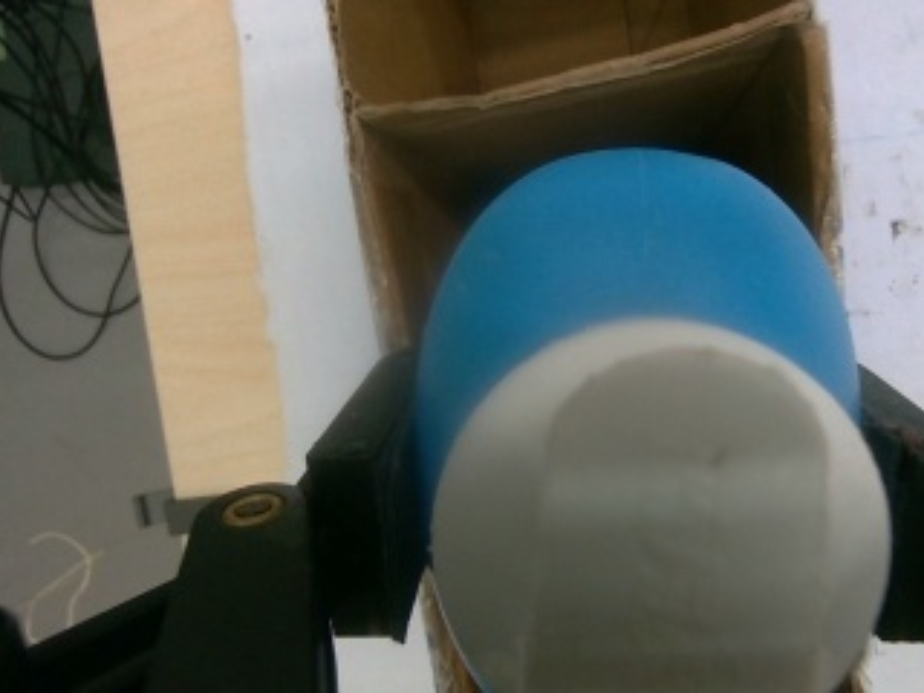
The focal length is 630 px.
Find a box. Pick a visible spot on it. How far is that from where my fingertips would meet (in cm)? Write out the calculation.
Where the fingertips would meet: at (605, 389), depth ≈ 11.4 cm
Box: at (498, 56), depth ≈ 28.4 cm
Forward = object depth - fingertip depth = 28.4 - 11.4 = 17.0 cm
Right of the fingertips ≈ -3.4 cm
Down from the fingertips ≈ -14.0 cm
Straight-line distance = √(forward² + right² + down²) = √(17.0² + (-3.4)² + (-14.0)²) = 22.3 cm
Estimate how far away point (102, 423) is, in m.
1.069
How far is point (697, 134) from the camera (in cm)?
17.7
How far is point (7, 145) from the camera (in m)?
1.025
